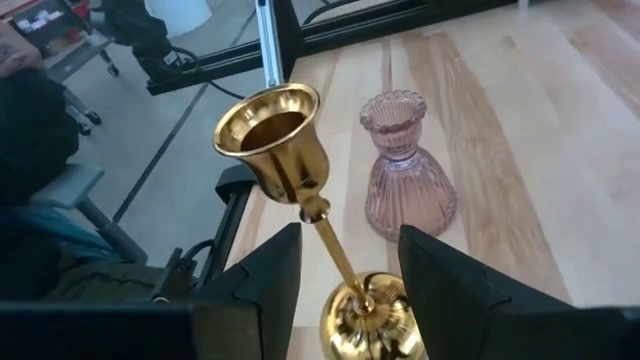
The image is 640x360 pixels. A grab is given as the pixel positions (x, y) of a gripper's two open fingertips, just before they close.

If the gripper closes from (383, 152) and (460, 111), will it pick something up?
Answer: No

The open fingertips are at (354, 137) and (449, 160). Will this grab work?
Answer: Yes

